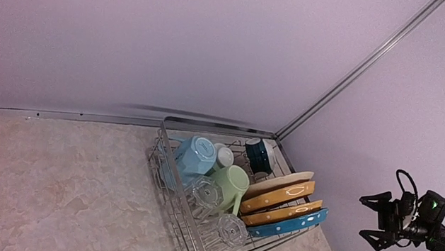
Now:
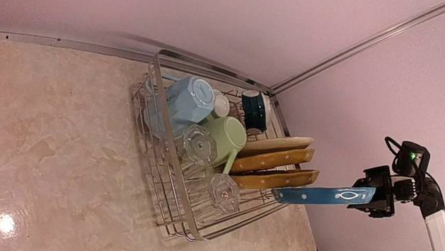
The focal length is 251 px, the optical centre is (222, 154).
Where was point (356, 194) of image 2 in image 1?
moved
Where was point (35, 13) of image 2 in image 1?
[59, 94]
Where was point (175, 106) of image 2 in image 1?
[182, 162]
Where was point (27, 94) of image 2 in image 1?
[61, 161]
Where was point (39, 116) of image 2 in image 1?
[72, 178]
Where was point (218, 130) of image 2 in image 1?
[223, 178]
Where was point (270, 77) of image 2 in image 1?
[273, 123]
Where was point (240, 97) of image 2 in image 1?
[245, 146]
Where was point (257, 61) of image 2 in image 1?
[258, 110]
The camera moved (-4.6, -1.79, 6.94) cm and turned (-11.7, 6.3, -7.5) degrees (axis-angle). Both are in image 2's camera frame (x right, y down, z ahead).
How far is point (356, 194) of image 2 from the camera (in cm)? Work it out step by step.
Match in image 1: it moved, so can't triangulate
Depth by eye ~ 37.2 cm
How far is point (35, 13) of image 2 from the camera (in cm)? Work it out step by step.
Match in image 1: (59, 94)
Lens distortion: too large to triangulate
Depth by eye ~ 28.0 cm
